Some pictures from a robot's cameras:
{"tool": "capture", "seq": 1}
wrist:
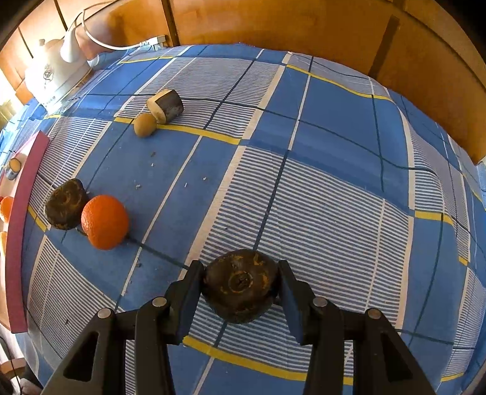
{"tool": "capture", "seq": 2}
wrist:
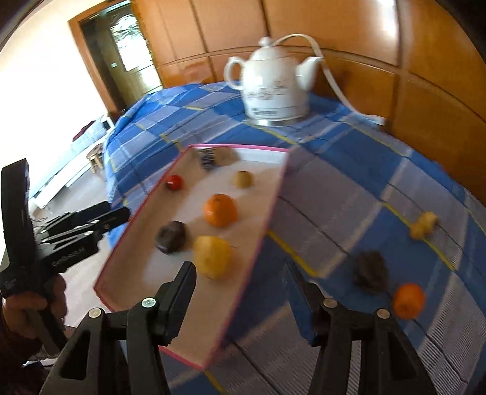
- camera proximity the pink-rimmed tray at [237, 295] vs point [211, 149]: pink-rimmed tray at [237, 295]
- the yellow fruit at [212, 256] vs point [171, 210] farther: point [171, 210]
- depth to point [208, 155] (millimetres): 302
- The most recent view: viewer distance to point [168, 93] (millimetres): 794
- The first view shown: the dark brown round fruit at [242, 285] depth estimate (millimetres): 95
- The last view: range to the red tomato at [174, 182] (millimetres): 296
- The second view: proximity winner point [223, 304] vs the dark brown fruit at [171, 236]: point [223, 304]
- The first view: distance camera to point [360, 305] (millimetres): 103
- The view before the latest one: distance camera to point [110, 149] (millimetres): 166
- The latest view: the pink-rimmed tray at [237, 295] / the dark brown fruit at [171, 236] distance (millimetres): 109
